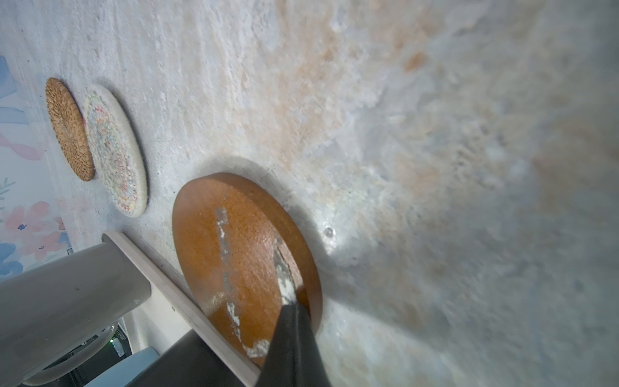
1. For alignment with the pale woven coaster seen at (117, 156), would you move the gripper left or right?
Left
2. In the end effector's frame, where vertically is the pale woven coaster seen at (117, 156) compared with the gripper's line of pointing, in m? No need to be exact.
0.03m up
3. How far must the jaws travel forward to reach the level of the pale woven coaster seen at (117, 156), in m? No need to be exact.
0.11m
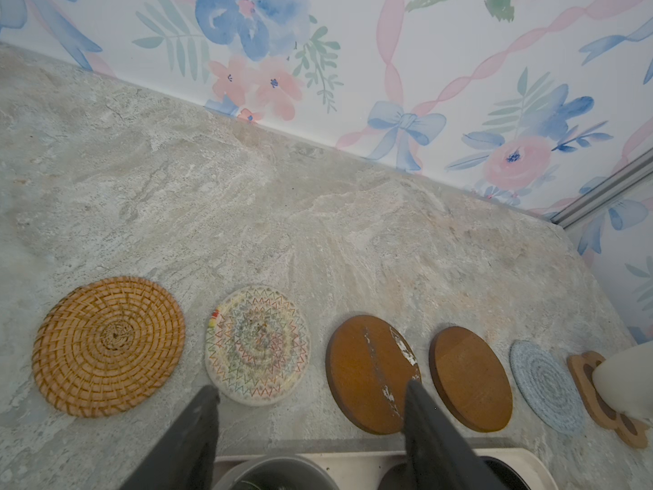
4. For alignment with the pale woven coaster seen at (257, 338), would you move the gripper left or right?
Left
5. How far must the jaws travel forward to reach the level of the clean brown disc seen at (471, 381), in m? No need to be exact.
0.18m
